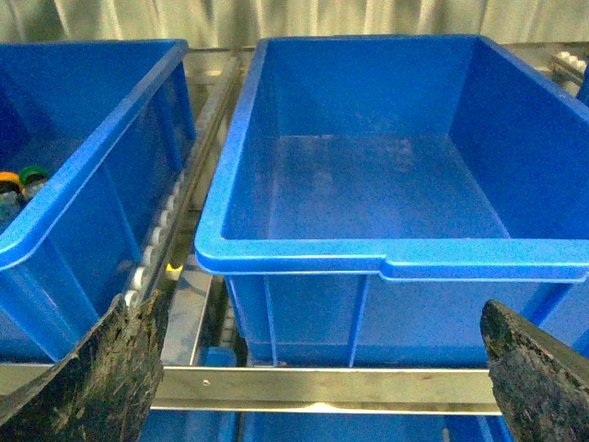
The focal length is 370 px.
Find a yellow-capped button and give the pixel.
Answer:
(8, 180)

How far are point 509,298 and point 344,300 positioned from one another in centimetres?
11.5

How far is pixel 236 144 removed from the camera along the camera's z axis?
34.8 cm

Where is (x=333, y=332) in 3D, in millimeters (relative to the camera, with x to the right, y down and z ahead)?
(33, 89, 304)

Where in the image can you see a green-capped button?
(34, 172)

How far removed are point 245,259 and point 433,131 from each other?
572 mm

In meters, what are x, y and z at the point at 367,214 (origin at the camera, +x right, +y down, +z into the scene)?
(0.105, -0.016, 0.527)

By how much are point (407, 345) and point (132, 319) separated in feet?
0.91

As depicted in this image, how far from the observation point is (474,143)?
0.58 meters

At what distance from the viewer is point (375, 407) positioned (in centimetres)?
34.4

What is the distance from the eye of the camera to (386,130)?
683 mm

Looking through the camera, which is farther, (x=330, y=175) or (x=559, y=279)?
(x=330, y=175)

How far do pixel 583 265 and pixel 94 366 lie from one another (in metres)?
0.26

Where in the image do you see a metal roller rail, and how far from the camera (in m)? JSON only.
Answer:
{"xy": [170, 230], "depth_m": 0.495}

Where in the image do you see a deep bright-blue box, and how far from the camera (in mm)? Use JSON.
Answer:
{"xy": [304, 258], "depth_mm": 222}

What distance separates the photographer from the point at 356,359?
13.22 inches

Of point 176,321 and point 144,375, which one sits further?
point 176,321

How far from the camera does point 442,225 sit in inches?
19.86

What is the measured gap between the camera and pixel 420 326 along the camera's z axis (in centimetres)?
29.1

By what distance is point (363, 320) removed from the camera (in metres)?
0.29

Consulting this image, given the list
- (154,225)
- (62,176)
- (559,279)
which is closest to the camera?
(559,279)
